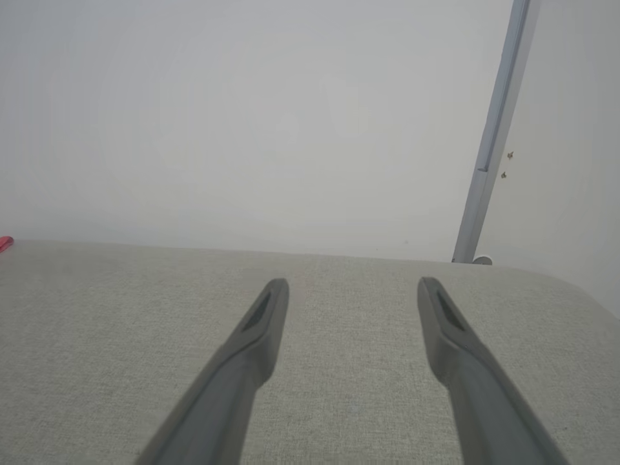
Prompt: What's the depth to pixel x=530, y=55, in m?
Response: The depth is 0.458 metres.

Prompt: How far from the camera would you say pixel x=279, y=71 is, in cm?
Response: 48.8 centimetres or so.

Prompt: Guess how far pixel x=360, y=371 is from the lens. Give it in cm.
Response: Maybe 25.8 centimetres.

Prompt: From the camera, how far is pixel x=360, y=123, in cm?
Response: Around 50.8 centimetres.

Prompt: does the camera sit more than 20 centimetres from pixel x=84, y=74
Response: Yes.

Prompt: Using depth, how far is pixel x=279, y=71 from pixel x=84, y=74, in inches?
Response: Straight line: 11.9 inches.

